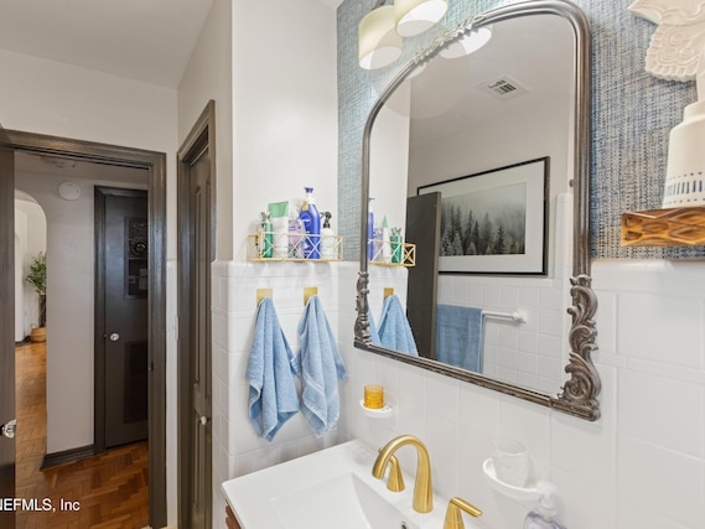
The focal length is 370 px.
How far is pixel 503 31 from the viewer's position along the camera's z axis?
2.95 ft

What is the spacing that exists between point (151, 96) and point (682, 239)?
2.40m

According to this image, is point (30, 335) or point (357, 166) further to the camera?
point (30, 335)

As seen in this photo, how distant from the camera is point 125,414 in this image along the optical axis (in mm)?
3118

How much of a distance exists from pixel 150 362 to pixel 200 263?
69 cm

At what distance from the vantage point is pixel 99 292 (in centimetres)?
301

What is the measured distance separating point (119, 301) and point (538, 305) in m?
3.35

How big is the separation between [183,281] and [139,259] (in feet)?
4.84

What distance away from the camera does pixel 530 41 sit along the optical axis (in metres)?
0.85

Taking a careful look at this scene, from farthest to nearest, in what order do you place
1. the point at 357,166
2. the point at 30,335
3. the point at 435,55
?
the point at 30,335 > the point at 357,166 > the point at 435,55

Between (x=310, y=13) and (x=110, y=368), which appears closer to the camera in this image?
(x=310, y=13)

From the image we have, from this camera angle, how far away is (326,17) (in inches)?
57.5

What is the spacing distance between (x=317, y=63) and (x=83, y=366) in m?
3.07

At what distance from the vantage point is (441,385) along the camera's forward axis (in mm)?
1010

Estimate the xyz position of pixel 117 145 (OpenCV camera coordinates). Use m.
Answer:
(-1.28, -0.65, 1.95)

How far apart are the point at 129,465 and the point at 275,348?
8.35 feet

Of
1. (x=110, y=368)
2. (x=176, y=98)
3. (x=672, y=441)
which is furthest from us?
(x=110, y=368)

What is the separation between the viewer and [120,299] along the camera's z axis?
3.12m

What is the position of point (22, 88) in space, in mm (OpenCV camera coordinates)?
(-1588, -847, 1717)

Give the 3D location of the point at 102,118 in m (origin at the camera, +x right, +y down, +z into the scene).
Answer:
(-1.34, -0.78, 1.92)

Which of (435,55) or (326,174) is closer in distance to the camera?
(435,55)

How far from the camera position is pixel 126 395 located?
312cm

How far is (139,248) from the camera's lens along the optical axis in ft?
10.5
